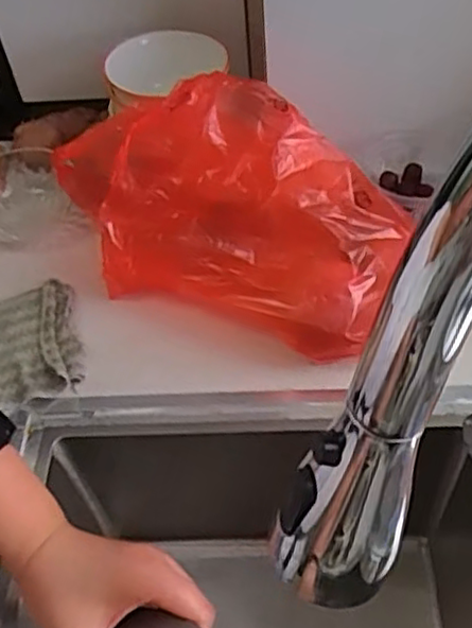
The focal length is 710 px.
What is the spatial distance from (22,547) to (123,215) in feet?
1.003

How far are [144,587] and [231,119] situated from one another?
37.7cm

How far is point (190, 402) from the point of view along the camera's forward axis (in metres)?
0.634

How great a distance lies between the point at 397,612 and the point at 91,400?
1.200 feet

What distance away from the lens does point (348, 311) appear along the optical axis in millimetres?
593

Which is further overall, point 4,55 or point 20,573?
point 4,55

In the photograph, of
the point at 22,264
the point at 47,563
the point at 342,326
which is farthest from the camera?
the point at 22,264

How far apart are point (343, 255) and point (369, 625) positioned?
36.0 cm

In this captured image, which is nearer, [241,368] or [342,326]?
[342,326]

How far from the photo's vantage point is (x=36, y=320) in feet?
2.250

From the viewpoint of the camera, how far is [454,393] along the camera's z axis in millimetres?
625

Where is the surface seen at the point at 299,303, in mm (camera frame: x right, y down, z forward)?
(54, -9, 595)

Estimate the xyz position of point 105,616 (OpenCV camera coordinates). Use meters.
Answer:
(-0.079, 0.182, 0.441)

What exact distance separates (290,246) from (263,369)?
118 mm

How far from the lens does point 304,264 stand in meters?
0.606

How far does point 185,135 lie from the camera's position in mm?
635

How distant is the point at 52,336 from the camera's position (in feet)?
2.198

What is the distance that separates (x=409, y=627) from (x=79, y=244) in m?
0.508

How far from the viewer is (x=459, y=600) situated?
0.716 metres

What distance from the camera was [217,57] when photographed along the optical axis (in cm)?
70.8

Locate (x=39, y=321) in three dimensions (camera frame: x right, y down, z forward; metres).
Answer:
(-0.189, 0.007, 0.684)

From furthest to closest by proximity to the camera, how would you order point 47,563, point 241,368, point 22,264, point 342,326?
point 22,264 → point 241,368 → point 342,326 → point 47,563

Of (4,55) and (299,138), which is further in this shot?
(4,55)
